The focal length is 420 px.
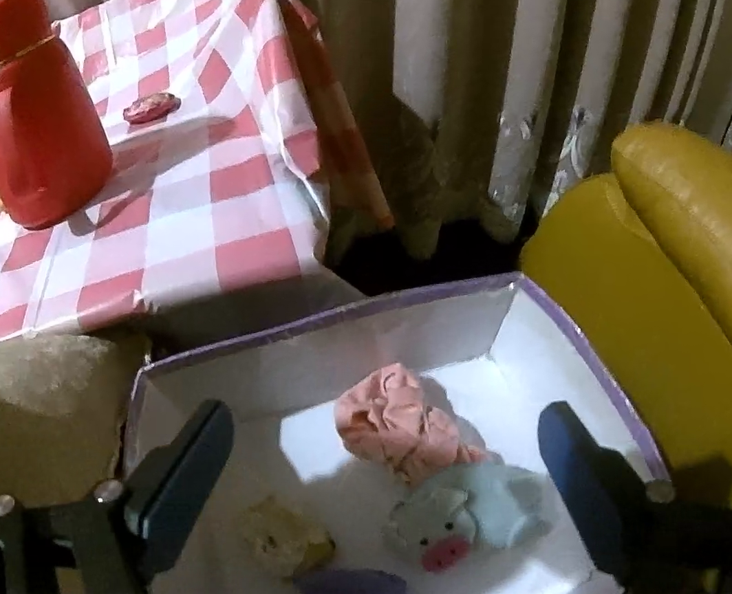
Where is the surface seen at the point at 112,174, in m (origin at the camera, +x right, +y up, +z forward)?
(-0.269, 0.127, 0.376)

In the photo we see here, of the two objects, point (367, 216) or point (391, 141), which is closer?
point (367, 216)

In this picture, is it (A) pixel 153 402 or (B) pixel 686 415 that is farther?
(B) pixel 686 415

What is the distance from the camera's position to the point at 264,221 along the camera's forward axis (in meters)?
0.310

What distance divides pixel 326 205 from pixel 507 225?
77.8 centimetres

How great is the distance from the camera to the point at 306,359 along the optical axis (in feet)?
1.040

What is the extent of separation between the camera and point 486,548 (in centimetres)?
27.6

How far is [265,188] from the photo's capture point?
1.108 feet

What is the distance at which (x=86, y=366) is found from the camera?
8.99 inches

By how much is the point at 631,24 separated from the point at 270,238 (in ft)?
2.969

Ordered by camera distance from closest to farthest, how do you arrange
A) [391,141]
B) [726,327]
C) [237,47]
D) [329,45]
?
[726,327] < [237,47] < [329,45] < [391,141]

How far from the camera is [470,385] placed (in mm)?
377

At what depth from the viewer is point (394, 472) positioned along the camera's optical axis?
30.1 cm

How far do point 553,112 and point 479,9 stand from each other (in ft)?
1.014

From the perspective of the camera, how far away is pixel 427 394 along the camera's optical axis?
14.67 inches

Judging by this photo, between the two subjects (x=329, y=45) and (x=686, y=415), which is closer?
(x=686, y=415)

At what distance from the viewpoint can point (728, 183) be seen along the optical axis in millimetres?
299

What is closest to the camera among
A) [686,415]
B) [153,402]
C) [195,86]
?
[153,402]

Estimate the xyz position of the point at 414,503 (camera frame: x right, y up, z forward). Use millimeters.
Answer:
(34, -149, 278)

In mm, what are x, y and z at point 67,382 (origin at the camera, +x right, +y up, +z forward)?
(-180, -52, 205)

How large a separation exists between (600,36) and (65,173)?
91.9cm

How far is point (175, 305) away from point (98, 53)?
585 millimetres

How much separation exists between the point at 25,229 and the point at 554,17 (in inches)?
34.03
